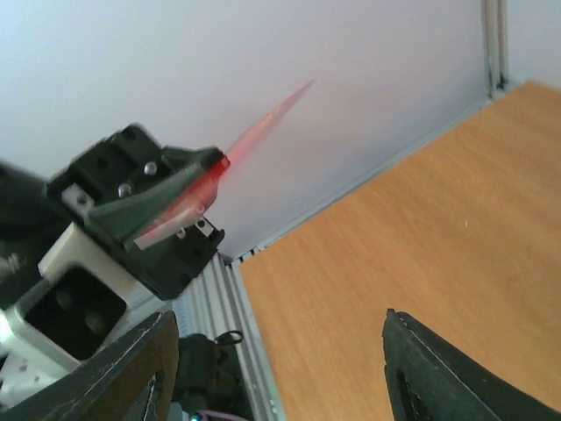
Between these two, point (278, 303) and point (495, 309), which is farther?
point (278, 303)

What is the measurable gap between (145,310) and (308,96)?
58.1cm

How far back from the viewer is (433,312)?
49.2cm

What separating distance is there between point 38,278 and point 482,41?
82.2cm

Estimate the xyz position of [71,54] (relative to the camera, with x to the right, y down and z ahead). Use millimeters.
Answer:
(-293, -217, 484)

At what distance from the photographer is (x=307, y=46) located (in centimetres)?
58.1

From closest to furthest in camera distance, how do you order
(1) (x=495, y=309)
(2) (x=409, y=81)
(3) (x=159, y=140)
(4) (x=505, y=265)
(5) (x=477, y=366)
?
(5) (x=477, y=366) < (1) (x=495, y=309) < (4) (x=505, y=265) < (3) (x=159, y=140) < (2) (x=409, y=81)

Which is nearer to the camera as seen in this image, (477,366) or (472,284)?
(477,366)

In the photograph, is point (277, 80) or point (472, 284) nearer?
point (472, 284)

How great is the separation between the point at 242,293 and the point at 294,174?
10.47 inches

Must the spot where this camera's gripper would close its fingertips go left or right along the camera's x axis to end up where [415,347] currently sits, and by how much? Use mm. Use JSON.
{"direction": "right", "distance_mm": 28}

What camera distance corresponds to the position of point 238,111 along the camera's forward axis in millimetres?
610

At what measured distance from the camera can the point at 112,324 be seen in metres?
0.178

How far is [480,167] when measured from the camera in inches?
23.91

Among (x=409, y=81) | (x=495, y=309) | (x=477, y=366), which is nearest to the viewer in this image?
(x=477, y=366)

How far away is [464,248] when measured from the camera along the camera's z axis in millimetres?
530

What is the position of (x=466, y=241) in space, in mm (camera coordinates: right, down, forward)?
(295, 53, 535)

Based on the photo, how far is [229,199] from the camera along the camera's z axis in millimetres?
715

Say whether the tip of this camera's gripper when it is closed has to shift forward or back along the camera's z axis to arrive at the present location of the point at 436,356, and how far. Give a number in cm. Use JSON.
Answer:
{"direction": "back", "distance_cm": 2.9}

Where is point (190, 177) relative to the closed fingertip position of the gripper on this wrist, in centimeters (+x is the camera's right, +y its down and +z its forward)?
(-3.9, -4.7, 5.6)

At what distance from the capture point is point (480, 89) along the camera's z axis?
0.750m

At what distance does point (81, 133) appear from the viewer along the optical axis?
21.63 inches

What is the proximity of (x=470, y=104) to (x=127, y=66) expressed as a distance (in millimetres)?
700

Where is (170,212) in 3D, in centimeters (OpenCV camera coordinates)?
(-5.1, 0.2, 16.2)

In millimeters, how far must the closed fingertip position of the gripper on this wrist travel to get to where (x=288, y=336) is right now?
516

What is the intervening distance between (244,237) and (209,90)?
1.120 ft

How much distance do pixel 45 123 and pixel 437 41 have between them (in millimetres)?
700
